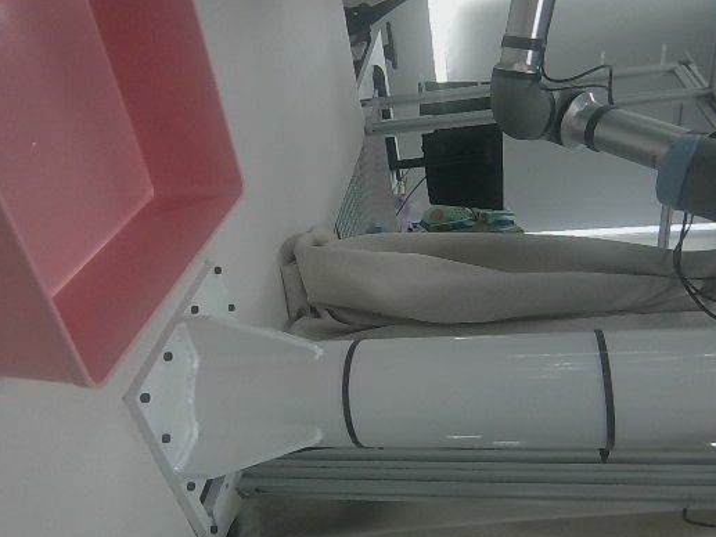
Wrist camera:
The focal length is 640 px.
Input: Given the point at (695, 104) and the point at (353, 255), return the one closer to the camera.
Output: point at (353, 255)
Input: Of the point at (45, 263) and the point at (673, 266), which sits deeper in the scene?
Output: point at (673, 266)
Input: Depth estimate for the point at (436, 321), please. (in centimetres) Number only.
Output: 102.8
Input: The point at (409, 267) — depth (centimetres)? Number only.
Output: 103.0
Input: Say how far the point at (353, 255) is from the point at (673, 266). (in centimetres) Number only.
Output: 51.6
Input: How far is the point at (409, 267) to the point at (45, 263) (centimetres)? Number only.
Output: 61.5
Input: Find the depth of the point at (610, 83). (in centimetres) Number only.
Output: 123.0
